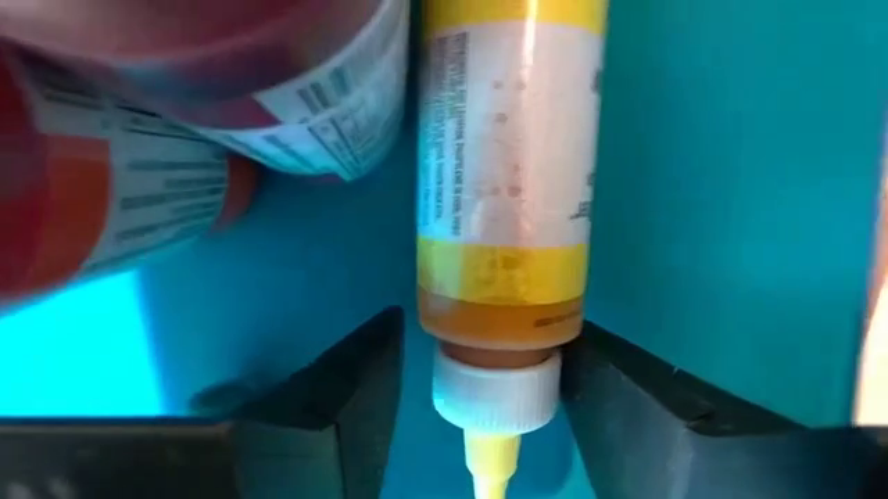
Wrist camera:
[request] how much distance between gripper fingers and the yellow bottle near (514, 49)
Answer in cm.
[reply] Approx. 6.4 cm
